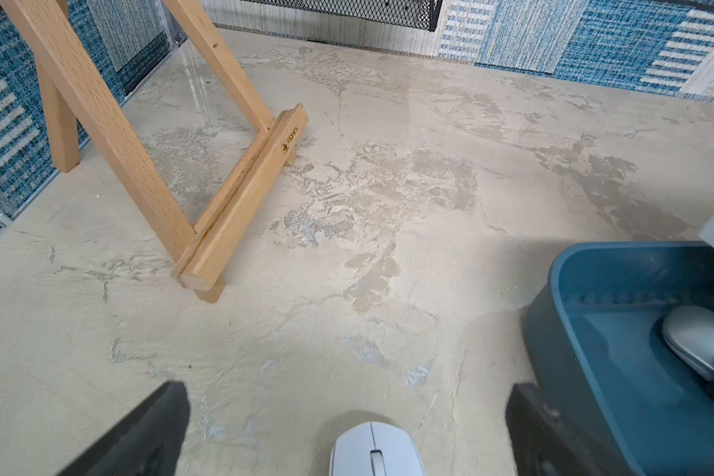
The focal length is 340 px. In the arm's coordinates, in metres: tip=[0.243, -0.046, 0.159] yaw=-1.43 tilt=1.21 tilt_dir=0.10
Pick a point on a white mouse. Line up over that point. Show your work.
White mouse: pixel (378, 468)
Where the gripper would land: (329, 464)
Offset right in the picture ~ 0.027 m
Offset up in the picture ~ -0.003 m
Picture right, in the arm's axes = (cos(yaw), sin(yaw)) = (cos(-1.43), sin(-1.43)) = (0.140, -0.990)
Picture up, in the arm's axes = (-sin(yaw), cos(yaw)) = (0.990, 0.140)
Move = offset right * picture right + offset up * picture up = 0.027 * (0.140, -0.990) + (-0.003) * (0.990, 0.140) = (0.001, -0.027) m
Goal = tip + move = (0.243, -0.046) + (0.001, -0.027) = (0.244, -0.073) m
Distance to move = sqrt(0.001**2 + (-0.027)**2) = 0.027 m
Already lined up (within 0.02 m)? 0.027 >= 0.02, so no
